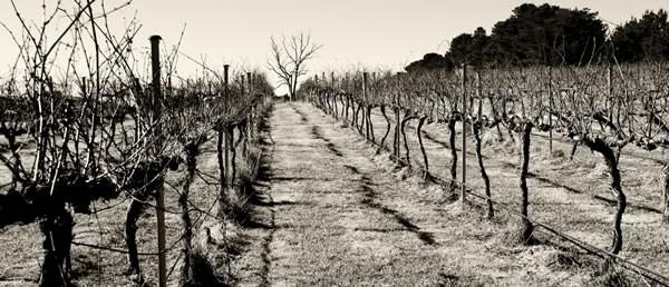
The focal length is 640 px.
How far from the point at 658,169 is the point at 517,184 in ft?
9.11

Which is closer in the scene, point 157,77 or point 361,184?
point 157,77

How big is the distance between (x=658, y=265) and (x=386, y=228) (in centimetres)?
315

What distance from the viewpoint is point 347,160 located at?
14.6 meters

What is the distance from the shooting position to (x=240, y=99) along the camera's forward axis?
12.5 meters

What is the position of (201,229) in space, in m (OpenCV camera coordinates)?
(-1.64, 1.07, 7.86)

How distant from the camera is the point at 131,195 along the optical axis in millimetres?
3498

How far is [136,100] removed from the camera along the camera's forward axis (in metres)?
4.62

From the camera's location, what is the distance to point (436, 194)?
9883 millimetres

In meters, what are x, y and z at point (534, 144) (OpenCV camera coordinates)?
(4.69, 0.01, 14.93)

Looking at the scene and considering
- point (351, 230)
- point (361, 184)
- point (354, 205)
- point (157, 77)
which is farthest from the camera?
point (361, 184)

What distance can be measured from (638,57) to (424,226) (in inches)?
711

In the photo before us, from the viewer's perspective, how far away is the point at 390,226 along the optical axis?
8.35 metres

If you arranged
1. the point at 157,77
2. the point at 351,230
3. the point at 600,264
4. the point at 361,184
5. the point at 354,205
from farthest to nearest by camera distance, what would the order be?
1. the point at 361,184
2. the point at 354,205
3. the point at 351,230
4. the point at 600,264
5. the point at 157,77

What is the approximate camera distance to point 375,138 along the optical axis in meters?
18.1

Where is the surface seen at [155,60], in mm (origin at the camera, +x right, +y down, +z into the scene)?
(-1396, -648, 4969)

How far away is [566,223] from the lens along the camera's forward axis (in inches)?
333

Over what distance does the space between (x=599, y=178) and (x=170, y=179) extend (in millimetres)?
7774

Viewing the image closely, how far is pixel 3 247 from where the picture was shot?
23.9 feet

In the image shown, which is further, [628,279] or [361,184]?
[361,184]

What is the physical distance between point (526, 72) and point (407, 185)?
966 centimetres

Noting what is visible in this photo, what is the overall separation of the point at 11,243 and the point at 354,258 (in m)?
4.03
